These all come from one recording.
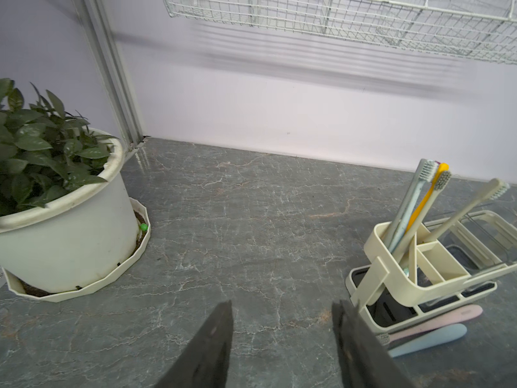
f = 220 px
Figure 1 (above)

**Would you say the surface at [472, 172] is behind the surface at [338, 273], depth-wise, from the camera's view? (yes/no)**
Yes

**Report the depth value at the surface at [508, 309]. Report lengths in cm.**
29.3

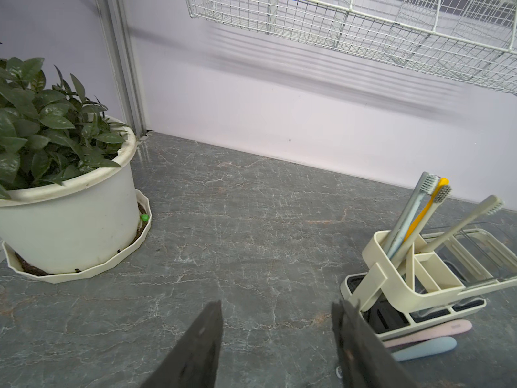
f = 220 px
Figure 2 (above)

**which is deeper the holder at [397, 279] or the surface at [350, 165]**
surface at [350, 165]

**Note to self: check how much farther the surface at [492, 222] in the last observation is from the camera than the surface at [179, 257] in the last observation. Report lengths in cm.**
16.9

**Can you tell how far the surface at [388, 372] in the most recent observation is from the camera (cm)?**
5.9

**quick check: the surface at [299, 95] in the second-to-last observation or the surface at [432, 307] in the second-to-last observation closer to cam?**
surface at [432, 307] in the second-to-last observation

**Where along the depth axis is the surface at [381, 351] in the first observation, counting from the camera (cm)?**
6.6

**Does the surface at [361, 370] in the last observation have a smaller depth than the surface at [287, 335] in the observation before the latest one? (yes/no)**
Yes

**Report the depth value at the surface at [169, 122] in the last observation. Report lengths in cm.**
59.3

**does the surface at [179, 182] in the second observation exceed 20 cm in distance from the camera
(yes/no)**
Yes

